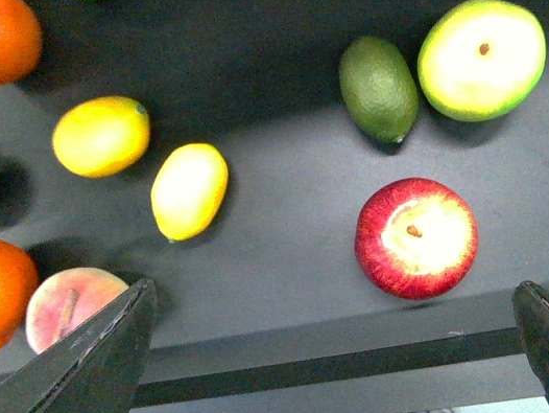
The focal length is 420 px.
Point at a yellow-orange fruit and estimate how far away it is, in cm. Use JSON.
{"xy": [100, 135], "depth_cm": 34.9}
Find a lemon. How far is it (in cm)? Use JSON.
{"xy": [188, 189], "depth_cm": 32.7}
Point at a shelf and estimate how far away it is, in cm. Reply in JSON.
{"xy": [277, 260], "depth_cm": 34.9}
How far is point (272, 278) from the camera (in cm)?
34.7
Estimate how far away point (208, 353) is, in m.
0.34
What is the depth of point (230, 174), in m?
0.37
